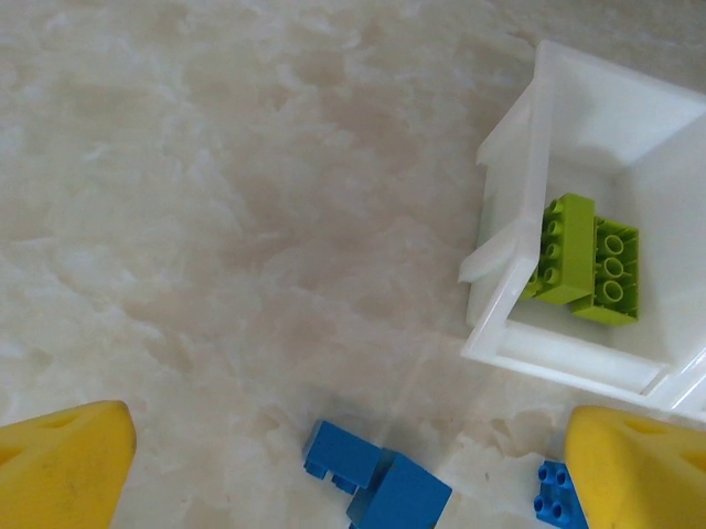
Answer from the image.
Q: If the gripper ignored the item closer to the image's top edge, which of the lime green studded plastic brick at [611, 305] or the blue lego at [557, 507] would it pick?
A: the blue lego
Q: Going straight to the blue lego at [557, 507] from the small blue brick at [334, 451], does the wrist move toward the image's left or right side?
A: right
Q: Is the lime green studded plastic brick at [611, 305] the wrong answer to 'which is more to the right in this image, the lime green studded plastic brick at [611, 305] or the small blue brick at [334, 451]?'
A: no
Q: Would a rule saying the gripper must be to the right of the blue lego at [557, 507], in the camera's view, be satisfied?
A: no
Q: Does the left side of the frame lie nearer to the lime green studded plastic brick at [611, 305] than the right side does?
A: no
